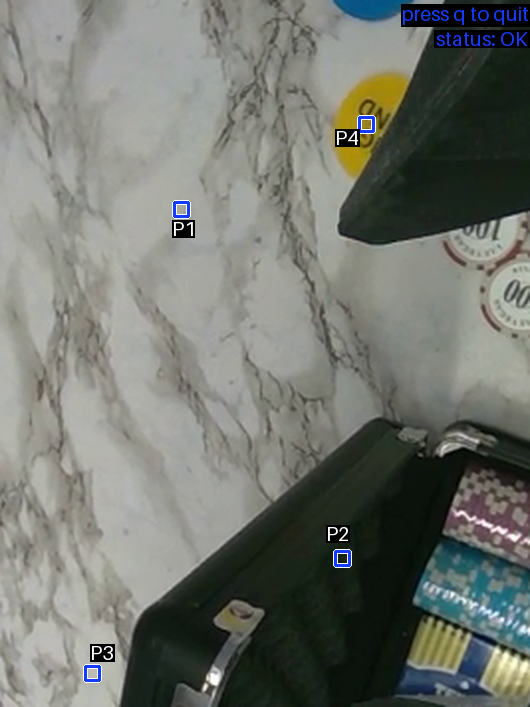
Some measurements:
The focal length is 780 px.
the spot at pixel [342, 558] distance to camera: 33.7 cm
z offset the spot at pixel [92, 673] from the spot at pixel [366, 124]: 16.3 cm
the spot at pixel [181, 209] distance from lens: 43.6 cm
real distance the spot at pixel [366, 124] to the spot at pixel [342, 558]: 20.3 cm
